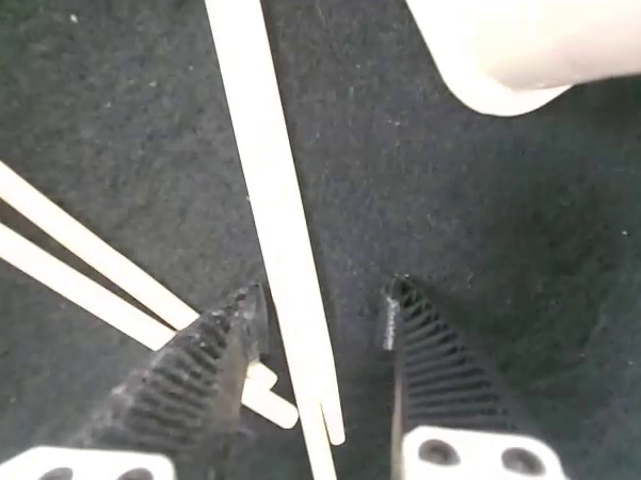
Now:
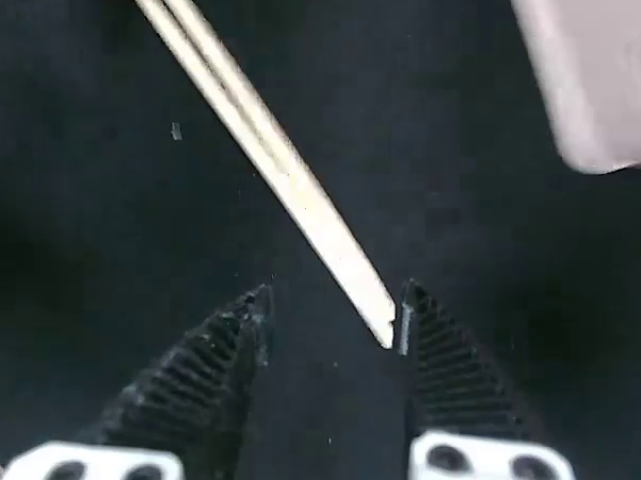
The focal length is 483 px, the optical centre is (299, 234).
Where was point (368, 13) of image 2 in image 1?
out of view
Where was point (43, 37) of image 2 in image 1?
out of view
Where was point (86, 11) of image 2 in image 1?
out of view
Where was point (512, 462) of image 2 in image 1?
on the gripper
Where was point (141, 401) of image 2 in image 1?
on the gripper
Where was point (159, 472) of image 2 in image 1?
on the gripper
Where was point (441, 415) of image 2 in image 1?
on the gripper
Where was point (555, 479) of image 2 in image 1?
on the gripper
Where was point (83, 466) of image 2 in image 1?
on the gripper
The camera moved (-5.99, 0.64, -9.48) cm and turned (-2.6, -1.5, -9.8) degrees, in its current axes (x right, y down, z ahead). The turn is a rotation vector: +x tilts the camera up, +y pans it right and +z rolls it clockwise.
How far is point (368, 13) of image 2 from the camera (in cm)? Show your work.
In image 1: out of view, so can't triangulate
Depth ≈ 19.0 cm
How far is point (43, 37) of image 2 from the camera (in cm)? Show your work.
In image 1: out of view, so can't triangulate
Depth ≈ 18.4 cm
